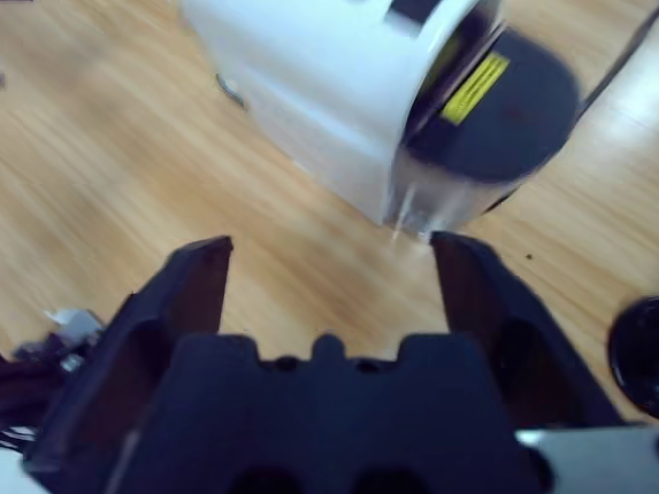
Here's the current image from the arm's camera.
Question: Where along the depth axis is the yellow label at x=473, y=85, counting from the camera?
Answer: 20.1 cm

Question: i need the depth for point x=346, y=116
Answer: 21.2 cm

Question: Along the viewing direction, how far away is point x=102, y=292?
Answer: 37.3 cm

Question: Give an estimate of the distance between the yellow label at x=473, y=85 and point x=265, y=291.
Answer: 25.8 cm

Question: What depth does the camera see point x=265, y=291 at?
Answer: 35.6 cm

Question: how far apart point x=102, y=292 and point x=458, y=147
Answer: 38.4 cm

